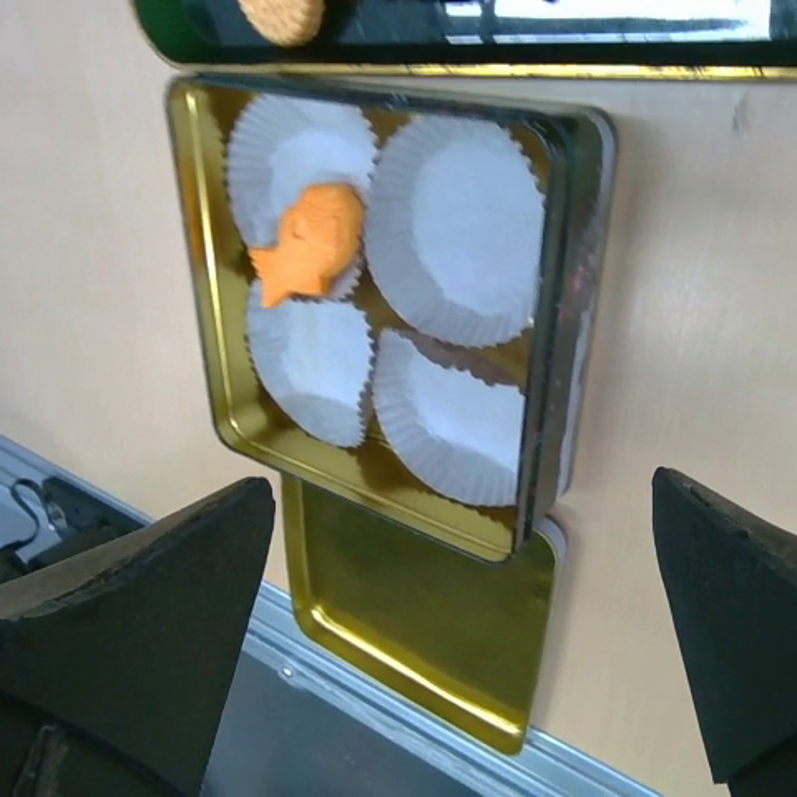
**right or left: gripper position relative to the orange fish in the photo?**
right

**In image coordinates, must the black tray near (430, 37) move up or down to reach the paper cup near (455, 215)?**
down

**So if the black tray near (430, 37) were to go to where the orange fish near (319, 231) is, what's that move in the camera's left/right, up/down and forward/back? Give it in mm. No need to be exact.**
left by 50 millimeters, down by 63 millimeters, forward by 35 millimeters

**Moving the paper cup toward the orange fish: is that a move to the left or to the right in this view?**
left

